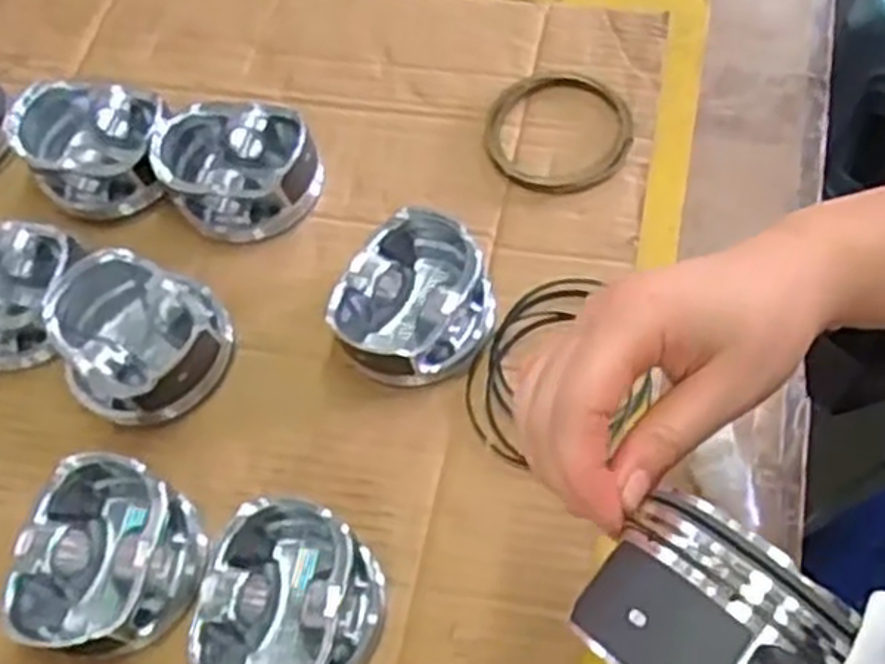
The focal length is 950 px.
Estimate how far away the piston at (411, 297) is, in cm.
51.5
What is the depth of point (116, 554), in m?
0.43
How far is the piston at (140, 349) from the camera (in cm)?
50.7
